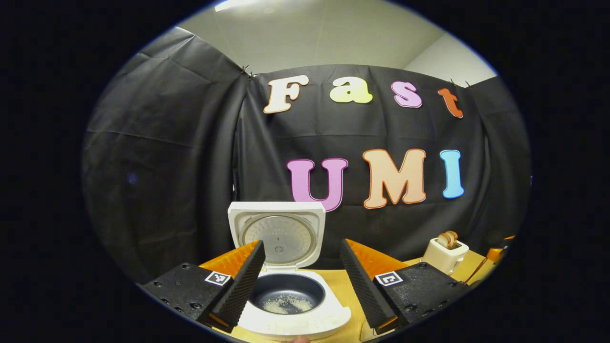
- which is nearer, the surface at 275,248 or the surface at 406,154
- the surface at 275,248
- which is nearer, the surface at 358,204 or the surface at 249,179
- the surface at 358,204
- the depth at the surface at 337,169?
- 700 mm
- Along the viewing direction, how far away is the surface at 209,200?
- 600 mm
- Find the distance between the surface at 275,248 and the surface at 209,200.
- 444 mm
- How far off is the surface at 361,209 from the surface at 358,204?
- 36 mm
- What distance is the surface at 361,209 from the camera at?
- 659 mm
